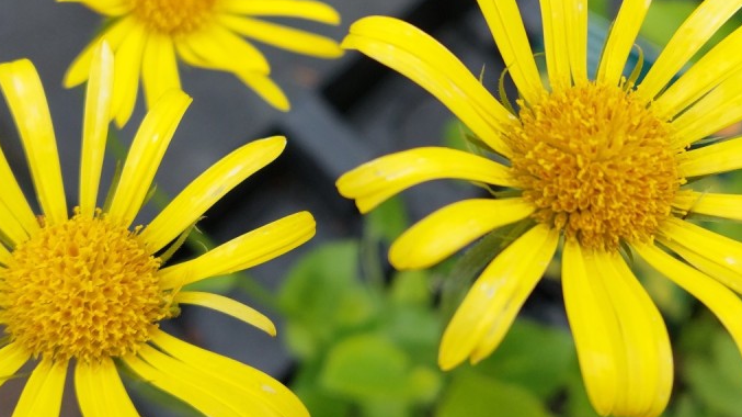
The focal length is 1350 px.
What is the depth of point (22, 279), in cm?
13.6
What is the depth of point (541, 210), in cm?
13.7
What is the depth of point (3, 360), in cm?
13.2
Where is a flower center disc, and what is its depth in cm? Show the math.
Pixel: (594, 166)
Opposite edges: (520, 109), (666, 216)
Apparent size = sqrt((666 - 520)**2 + (216 - 109)**2) = 181 px
Physical size ~ 1.9 cm
Distance from the camera = focal length * physical size / apparent size = 1350 * 1.9 / 181 = 14.2 cm
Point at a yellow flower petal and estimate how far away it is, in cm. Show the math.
Pixel: (593, 331)
Opposite edges: (571, 241), (613, 410)
Apparent size = sqrt((613 - 571)**2 + (410 - 241)**2) = 174 px
Physical size ~ 1.6 cm
Distance from the camera = focal length * physical size / apparent size = 1350 * 1.6 / 174 = 12.4 cm
